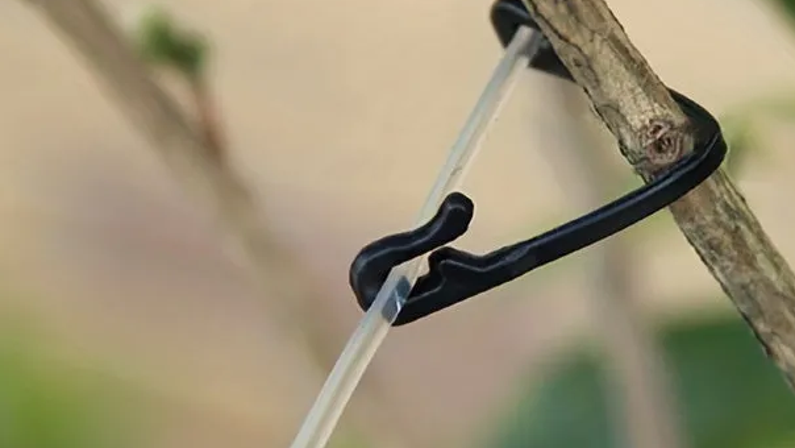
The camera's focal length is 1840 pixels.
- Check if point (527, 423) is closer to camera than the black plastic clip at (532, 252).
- no
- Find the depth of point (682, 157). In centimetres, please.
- about 14.9 centimetres
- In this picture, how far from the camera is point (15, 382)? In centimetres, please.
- about 31.8 centimetres
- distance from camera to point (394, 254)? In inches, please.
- about 5.9 inches
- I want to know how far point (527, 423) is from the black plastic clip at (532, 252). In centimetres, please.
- about 12.9 centimetres
